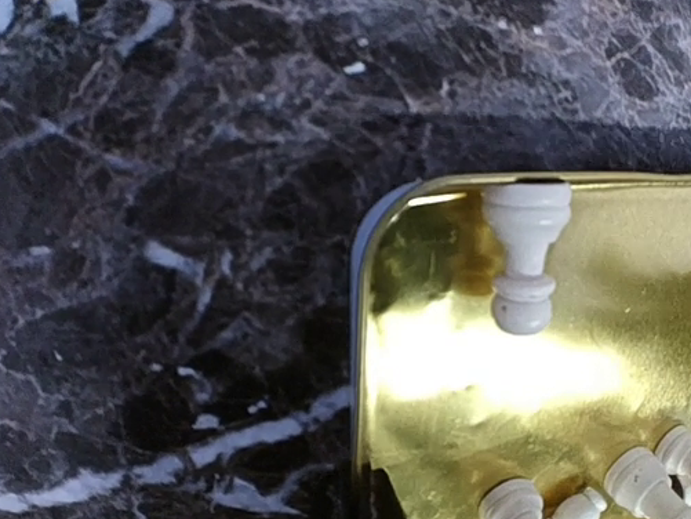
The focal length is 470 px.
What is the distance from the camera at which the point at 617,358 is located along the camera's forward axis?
0.10m

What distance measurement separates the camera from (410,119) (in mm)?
81

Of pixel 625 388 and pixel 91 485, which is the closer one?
pixel 91 485

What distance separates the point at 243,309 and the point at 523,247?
0.05 metres

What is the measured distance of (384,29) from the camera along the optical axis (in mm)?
76

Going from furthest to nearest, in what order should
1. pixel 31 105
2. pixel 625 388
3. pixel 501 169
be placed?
pixel 625 388, pixel 501 169, pixel 31 105

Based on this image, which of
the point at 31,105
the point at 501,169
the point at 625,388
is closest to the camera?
the point at 31,105

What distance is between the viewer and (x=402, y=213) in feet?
0.28

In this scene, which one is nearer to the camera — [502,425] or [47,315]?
[47,315]

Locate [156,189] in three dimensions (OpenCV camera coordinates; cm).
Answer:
(-3.1, -1.1, 7.4)

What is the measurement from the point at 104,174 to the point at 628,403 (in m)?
0.14

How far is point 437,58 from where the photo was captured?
0.08m

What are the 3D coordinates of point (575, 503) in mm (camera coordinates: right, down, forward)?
(64, 69, 110)

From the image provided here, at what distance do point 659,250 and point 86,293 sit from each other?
0.418 feet

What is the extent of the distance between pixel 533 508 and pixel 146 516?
0.293 feet

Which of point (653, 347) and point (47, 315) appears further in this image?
point (653, 347)

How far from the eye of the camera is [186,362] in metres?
0.08

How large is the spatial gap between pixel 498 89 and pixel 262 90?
1.76 inches

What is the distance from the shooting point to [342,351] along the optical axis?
8.9cm

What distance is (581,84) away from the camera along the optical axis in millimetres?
88

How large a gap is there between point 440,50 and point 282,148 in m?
0.03

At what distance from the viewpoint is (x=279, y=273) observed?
8.2cm

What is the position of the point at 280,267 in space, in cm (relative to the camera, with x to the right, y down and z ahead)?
(-1.1, 0.1, 8.2)
